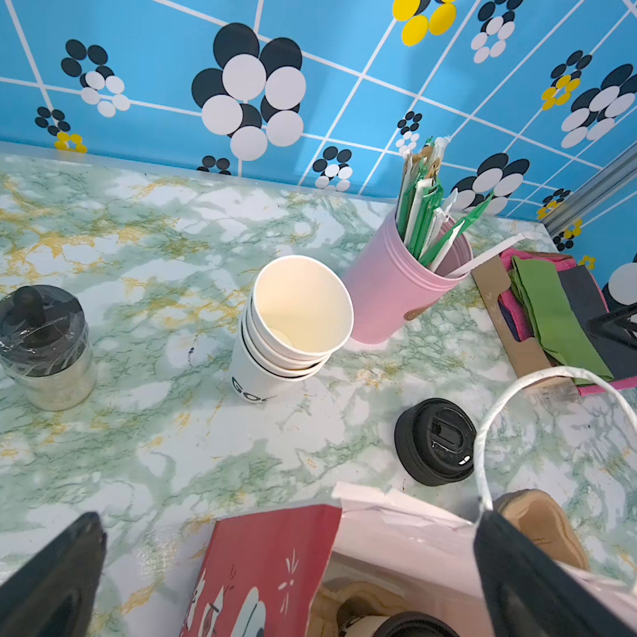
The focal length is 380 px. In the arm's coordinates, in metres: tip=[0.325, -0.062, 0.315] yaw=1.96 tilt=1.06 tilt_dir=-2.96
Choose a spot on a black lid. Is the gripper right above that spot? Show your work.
Black lid: at (36, 327)
Going straight down, the gripper lands at: (167, 558)
Gap right in the image ≈ -0.123 m
Gap up in the image ≈ 0.134 m
Image right, in the arm's axes = (cos(yaw), sin(yaw)) = (cos(1.96), sin(1.96)) = (-0.379, 0.925)
Image up, in the arm's axes = (-sin(yaw), cos(yaw)) = (-0.925, -0.379)
Move = gap right × image right + gap up × image up = -0.123 × (-0.379, 0.925) + 0.134 × (-0.925, -0.379) = (-0.077, -0.165) m
New position = tip + move = (0.325, -0.062) + (-0.077, -0.165) = (0.248, -0.227) m
Length of the move = √((-0.077)² + (-0.165)²) = 0.182 m
Lined up (within 0.02 m)? 0.182 ≥ 0.02, so no
